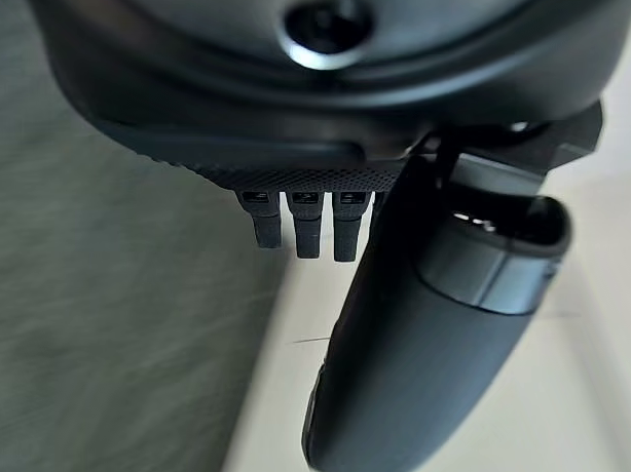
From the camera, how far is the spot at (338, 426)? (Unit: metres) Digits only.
0.085
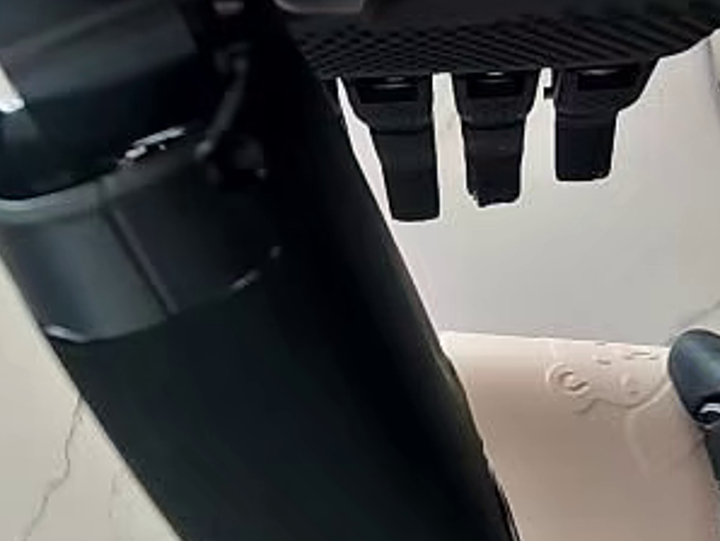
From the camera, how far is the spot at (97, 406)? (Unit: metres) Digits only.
0.074
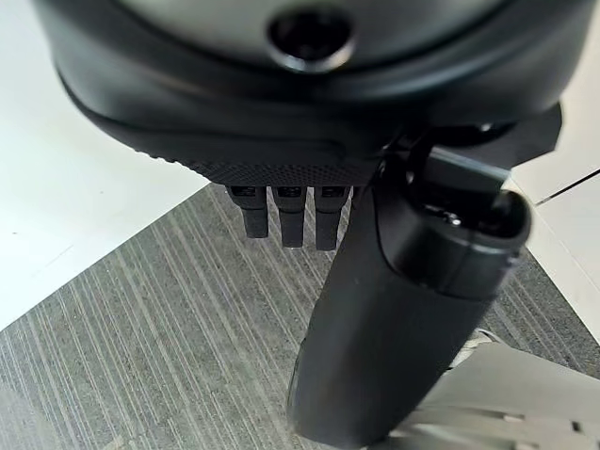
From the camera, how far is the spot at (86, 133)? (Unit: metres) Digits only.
0.422
